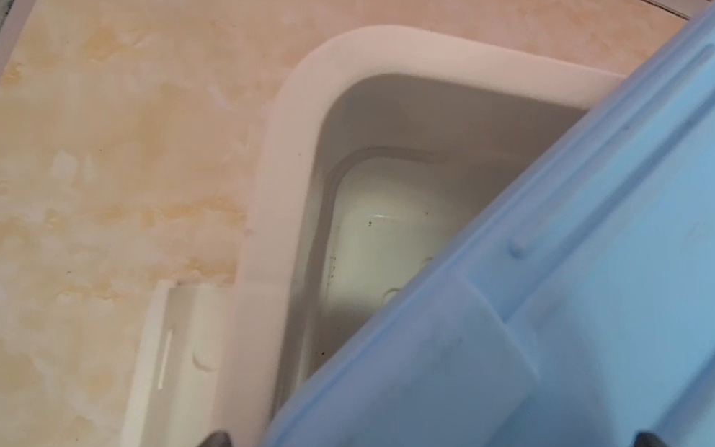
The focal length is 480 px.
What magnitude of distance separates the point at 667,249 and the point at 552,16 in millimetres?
266

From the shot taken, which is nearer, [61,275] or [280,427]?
[280,427]

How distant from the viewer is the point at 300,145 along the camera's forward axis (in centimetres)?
12.5

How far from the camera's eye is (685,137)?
10.4 cm

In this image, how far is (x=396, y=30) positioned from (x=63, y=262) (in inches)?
9.30

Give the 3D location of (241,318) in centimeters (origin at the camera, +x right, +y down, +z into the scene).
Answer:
(-2.6, 2.0, 12.0)

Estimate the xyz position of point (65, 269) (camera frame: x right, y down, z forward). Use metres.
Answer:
(-0.151, 0.021, 0.286)

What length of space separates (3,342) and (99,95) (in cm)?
12.9

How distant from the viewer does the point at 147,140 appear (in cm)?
29.3

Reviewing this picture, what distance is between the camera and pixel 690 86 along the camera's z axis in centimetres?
10.7

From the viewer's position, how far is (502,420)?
0.290ft

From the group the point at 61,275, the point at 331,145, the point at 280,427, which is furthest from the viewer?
the point at 61,275

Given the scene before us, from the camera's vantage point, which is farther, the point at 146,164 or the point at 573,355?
the point at 146,164

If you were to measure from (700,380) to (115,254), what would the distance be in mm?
278

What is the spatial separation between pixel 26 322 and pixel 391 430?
26.4cm

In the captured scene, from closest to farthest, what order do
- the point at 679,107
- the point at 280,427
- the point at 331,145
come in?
the point at 280,427 → the point at 679,107 → the point at 331,145

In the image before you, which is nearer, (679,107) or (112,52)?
(679,107)

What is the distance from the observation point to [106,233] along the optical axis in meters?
0.289

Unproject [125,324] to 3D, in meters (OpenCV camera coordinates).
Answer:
(-0.121, 0.049, 0.286)

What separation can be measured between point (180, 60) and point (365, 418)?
26.6 centimetres

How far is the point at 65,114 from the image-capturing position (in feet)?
0.956

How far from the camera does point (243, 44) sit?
0.300m

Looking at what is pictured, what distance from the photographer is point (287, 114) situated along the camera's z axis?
0.126m
